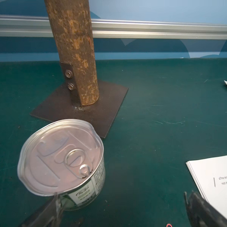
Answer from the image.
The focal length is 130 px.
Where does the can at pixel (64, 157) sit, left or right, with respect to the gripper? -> Left.
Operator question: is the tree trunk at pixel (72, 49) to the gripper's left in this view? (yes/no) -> Yes.
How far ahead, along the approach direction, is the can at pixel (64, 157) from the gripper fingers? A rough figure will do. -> 29mm.
